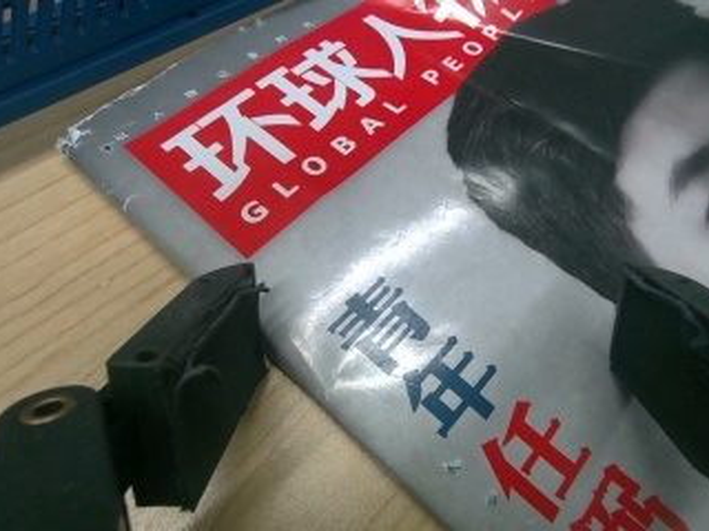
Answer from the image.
### Locate the cover with one point.
(537, 209)

### Depth estimate for point (448, 496), please.
3.2 inches or so.

### From where this photo was taken, how far away is point (89, 485)?
It's 2.0 inches away.

